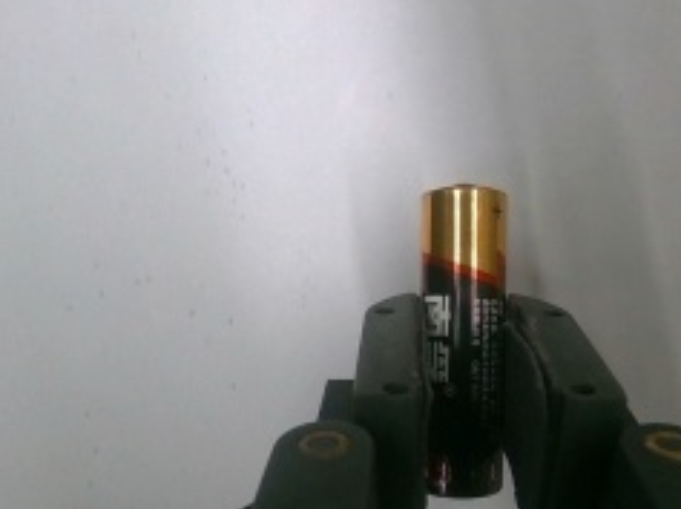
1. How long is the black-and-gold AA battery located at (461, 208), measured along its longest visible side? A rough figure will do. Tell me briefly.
The real-world length of the black-and-gold AA battery located at (461, 208) comes to approximately 4cm.
